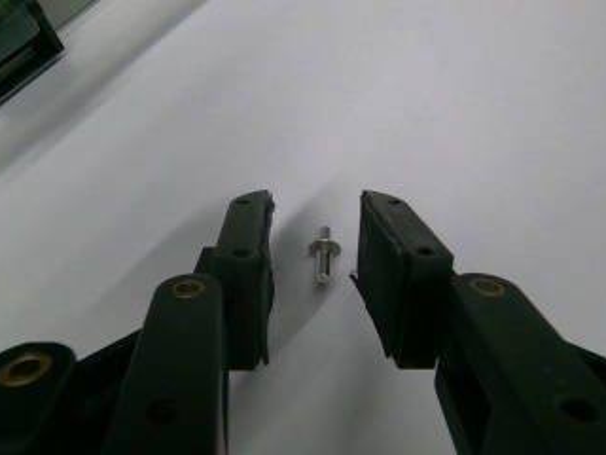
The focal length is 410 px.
Tell me which of pixel (589, 397) and pixel (97, 298) is more distant from the lens.
pixel (97, 298)
Compute the depth of pixel (160, 334) in camera coordinates. In inches, please. Leave out the unit.
2.4
Estimate the distance from the camera to the small silver screw at pixel (322, 256). In inches, please. Leave out the unit.
4.6
How far is pixel (283, 220) from me, looking through this camera in inches? Leave out the unit.
4.8
What is the depth value of pixel (169, 33) in inches? Leave out the unit.
4.9
Judging from the image, how far is the small silver screw at pixel (322, 256) from pixel (589, 397) in inches? Leave out the unit.
2.8
What's the distance to pixel (290, 88) from the camera position in inches? Leave out the unit.
5.1
